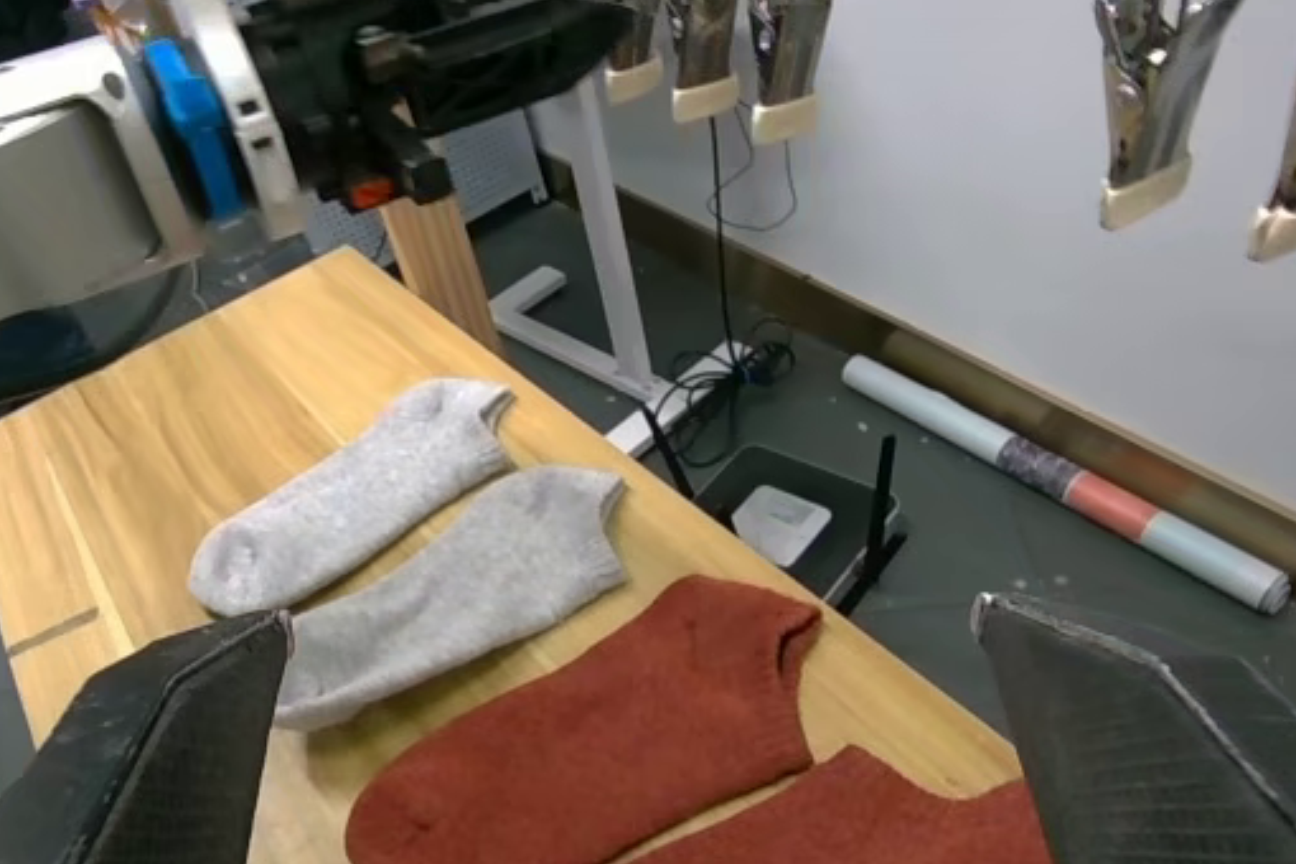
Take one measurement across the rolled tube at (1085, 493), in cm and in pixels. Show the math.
Actual span ≈ 59.2 cm
Edges: (844, 365), (1286, 600)
Span in pixels = sqrt((1286 - 844)^2 + (600 - 365)^2) = 501 px
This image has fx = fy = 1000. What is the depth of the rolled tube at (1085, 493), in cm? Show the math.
Distance = focal length * actual span / span in pixels = 1000 * 59.2 / 501 = 118.2 cm
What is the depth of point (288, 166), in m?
0.272
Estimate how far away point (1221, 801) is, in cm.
6.7
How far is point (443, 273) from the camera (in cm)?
65.7
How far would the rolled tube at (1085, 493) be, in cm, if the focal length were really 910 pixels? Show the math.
Distance = focal length * actual span / span in pixels = 910 * 59.2 / 501 = 107.5 cm
